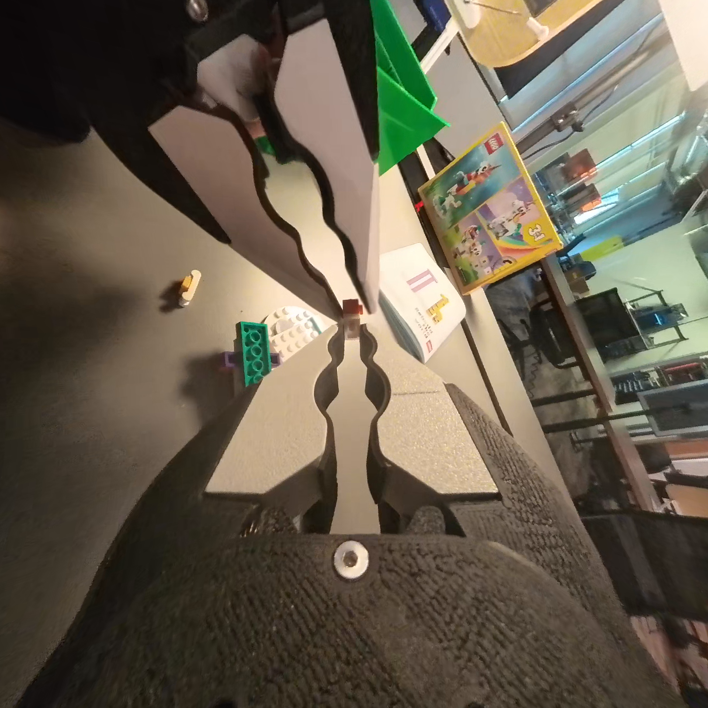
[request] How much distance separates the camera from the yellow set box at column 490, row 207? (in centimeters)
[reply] approx. 43.2 centimeters
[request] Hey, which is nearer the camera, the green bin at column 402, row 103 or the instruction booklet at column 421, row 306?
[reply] the green bin
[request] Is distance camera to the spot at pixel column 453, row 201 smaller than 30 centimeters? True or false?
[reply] false
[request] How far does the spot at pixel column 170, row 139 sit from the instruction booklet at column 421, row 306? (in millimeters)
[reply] approx. 276 millimeters
